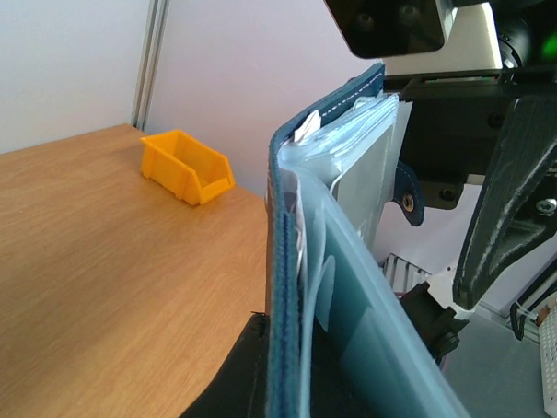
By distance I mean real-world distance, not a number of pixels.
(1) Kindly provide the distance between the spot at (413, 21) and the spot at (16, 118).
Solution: Roughly 29.3 in in a straight line.
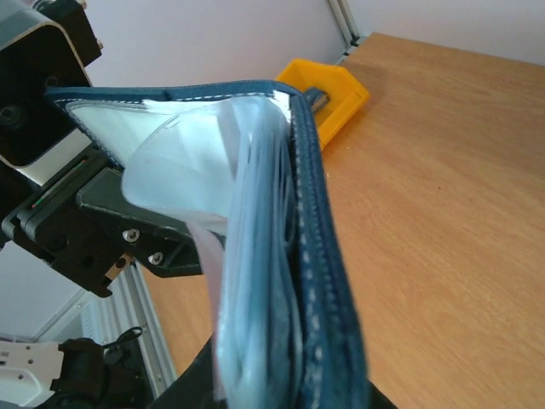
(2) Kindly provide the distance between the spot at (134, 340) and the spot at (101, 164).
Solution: Roughly 21.1 in in a straight line.
